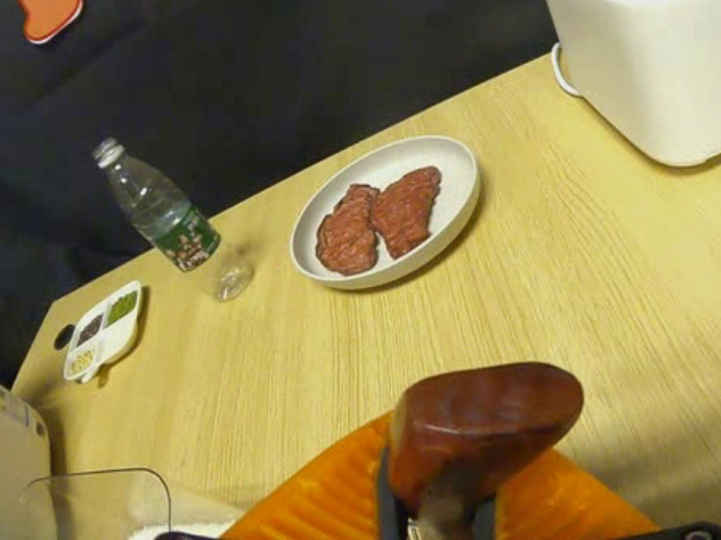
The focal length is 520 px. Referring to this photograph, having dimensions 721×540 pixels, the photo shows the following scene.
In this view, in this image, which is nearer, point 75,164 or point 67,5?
point 67,5

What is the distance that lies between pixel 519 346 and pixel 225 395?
0.890 ft

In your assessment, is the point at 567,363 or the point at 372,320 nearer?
the point at 567,363

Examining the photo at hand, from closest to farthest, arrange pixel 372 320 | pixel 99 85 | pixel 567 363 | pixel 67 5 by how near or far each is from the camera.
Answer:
1. pixel 567 363
2. pixel 372 320
3. pixel 67 5
4. pixel 99 85

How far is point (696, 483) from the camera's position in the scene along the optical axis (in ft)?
0.63

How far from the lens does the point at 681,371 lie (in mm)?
240

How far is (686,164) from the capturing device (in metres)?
0.32

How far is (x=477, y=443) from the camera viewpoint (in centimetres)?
8.1

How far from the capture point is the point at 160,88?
65.8 centimetres

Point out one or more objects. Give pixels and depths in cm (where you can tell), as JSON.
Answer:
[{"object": "clear container", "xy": [99, 539]}, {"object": "white toaster", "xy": [665, 45], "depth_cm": 24.3}, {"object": "small bottle", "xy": [168, 225], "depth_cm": 49.7}, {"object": "dark wooden spoon", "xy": [479, 427], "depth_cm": 8.1}]

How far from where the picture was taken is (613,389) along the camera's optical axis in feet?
0.85

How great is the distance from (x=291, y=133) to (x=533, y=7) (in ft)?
1.30

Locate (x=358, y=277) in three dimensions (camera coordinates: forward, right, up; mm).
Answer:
(433, -2, -8)

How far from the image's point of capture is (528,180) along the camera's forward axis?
0.43 meters

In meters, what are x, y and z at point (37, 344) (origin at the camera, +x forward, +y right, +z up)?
(0.836, -0.617, -0.188)

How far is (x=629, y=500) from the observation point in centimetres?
20.8

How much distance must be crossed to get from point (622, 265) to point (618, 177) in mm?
104

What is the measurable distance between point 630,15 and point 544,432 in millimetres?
289
